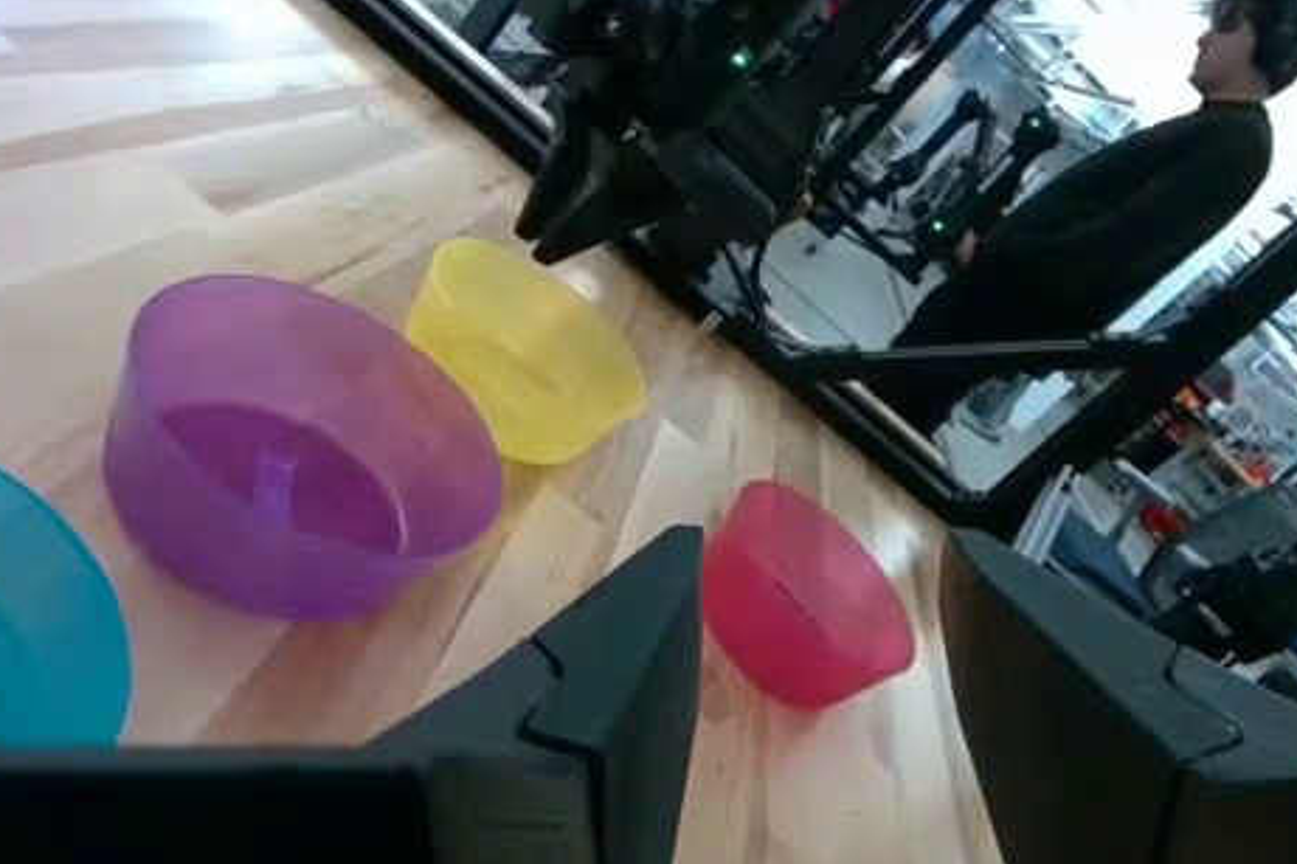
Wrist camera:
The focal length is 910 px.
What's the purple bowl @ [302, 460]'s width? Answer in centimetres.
11.4 centimetres
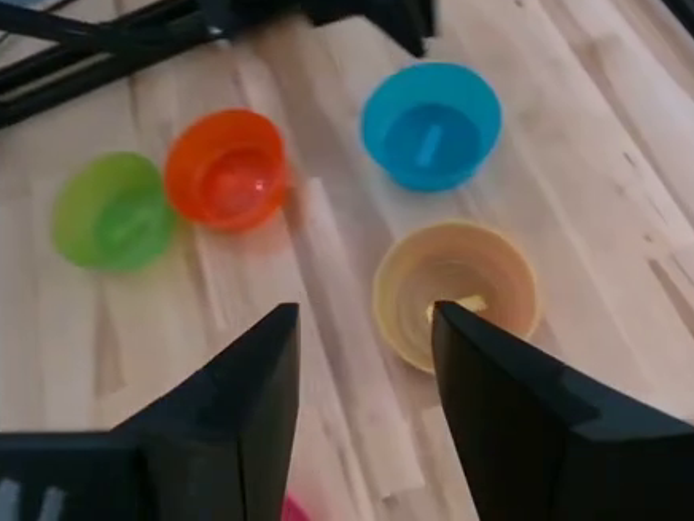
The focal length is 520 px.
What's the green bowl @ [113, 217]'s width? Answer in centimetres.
12.1 centimetres
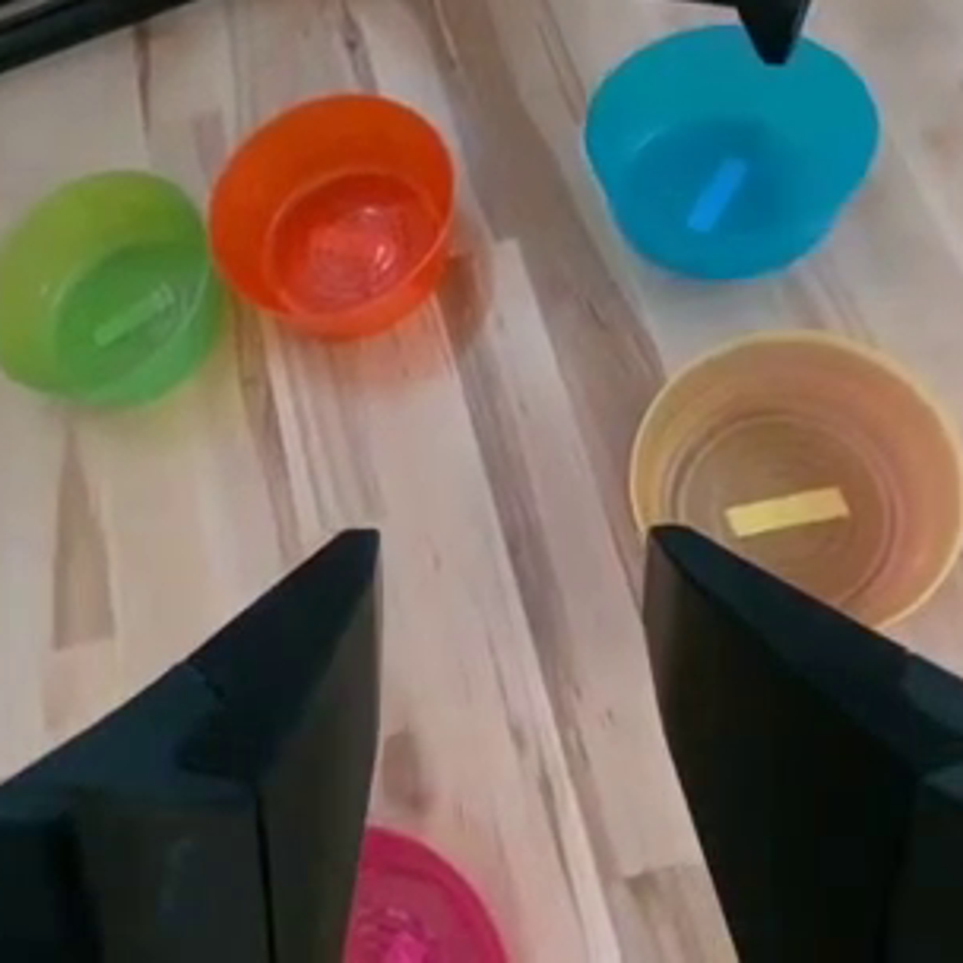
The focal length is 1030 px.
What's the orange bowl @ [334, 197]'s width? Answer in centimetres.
11.6 centimetres
